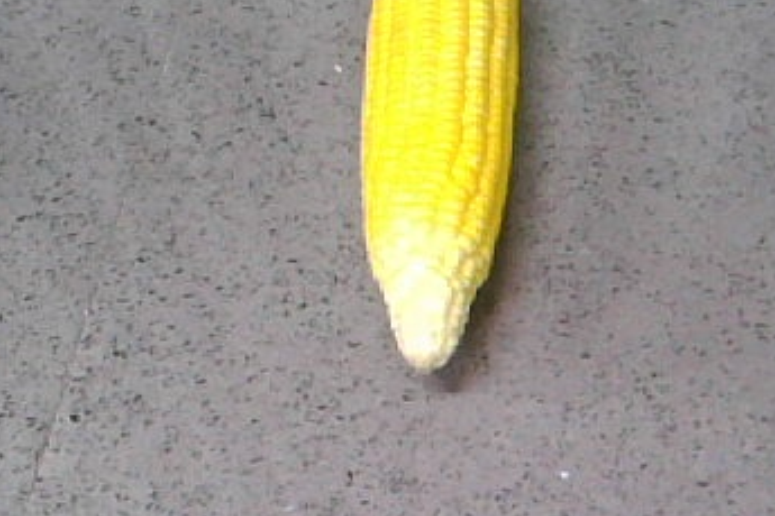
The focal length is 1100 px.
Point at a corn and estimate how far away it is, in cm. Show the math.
Pixel: (443, 48)
Opposite edges: (363, 127), (511, 138)
Size in the image = sqrt((511 - 363)**2 + (138 - 127)**2) = 148 px
Real size ~ 4.5 cm
Depth = focal length * real size / size in the image = 1100 * 4.5 / 148 = 33.4 cm
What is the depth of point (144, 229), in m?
0.36
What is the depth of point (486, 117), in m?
0.34
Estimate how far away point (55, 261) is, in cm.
35.5
